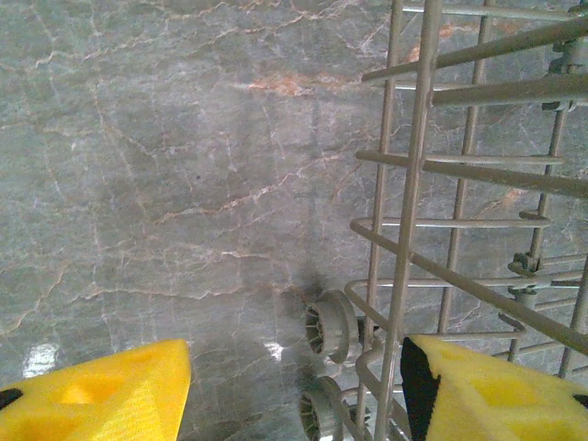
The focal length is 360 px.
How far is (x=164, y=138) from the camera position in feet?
0.516

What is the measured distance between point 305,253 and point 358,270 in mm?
36

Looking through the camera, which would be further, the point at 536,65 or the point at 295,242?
the point at 536,65

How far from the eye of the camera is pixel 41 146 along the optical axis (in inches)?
5.64

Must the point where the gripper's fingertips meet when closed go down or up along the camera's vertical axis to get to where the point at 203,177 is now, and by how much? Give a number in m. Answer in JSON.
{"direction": "up", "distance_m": 0.055}

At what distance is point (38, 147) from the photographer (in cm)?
14.3

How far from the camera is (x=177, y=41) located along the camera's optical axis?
0.150 m

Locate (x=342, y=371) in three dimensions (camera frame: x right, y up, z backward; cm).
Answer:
(3.2, -9.1, -21.8)

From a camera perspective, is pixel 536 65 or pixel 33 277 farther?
pixel 536 65

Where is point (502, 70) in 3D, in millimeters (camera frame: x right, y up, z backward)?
(122, 87, -206)

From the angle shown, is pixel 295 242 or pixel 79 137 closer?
pixel 79 137

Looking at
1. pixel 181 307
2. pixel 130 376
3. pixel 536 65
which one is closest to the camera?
pixel 130 376

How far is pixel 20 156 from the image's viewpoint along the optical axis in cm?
14.2

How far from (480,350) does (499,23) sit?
21.0 cm

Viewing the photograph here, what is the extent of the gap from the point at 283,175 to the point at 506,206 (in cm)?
15.3

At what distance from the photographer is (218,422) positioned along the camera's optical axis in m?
0.199

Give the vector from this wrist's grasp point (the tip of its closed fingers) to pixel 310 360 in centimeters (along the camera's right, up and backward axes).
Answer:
(1.1, -4.6, -11.6)

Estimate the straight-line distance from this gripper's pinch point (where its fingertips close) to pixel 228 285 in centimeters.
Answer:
9.5

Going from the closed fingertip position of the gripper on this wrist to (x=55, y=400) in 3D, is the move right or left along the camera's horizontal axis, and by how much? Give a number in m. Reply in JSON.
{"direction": "left", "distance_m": 0.044}

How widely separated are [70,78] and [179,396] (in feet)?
0.418

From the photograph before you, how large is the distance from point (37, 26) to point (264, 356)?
18.0cm

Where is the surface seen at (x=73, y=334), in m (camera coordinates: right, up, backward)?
(-0.099, -0.052, -0.164)

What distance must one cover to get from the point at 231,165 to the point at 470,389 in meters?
0.133

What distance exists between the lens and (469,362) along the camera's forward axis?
7.4 centimetres

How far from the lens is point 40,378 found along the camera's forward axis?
0.233 feet

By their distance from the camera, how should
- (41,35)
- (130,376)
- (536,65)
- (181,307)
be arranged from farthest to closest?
(536,65)
(181,307)
(41,35)
(130,376)

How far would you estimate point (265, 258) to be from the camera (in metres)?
0.186
